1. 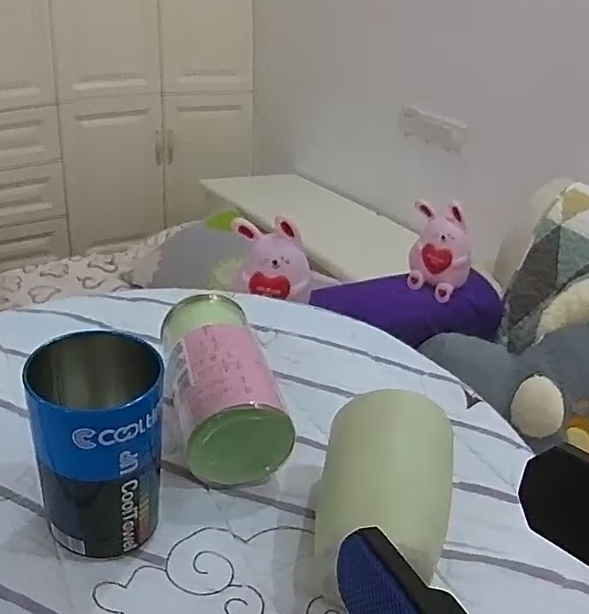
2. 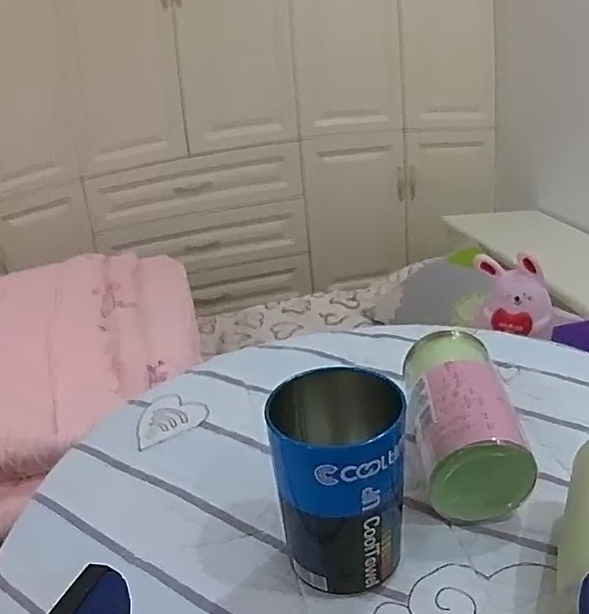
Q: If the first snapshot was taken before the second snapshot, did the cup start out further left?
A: yes
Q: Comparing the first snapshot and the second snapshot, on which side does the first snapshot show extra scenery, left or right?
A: right
